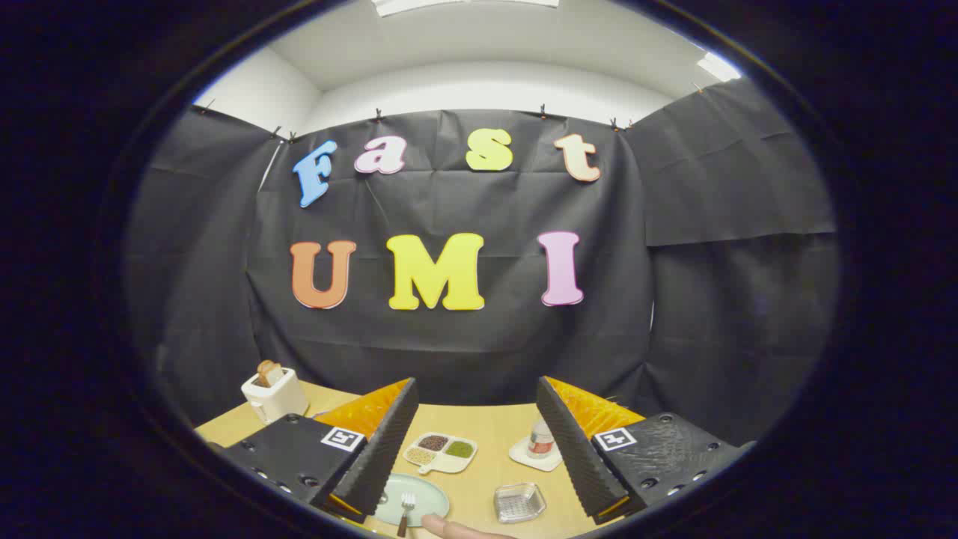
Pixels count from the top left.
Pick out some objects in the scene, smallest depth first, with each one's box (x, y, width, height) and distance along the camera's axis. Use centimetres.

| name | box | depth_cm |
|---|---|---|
| bottle with red label | [526, 419, 29, 40] | 36.7 |
| colorful foam letter | [290, 241, 66, 68] | 76.6 |
| colorful foam letter | [293, 140, 44, 68] | 77.3 |
| colorful foam letter | [354, 135, 53, 39] | 82.2 |
| colorful foam letter | [386, 233, 98, 77] | 84.1 |
| colorful foam letter | [537, 231, 47, 75] | 85.2 |
| colorful foam letter | [466, 128, 47, 43] | 86.5 |
| black curtain | [248, 111, 404, 293] | 87.4 |
| colorful foam letter | [554, 133, 47, 49] | 88.3 |

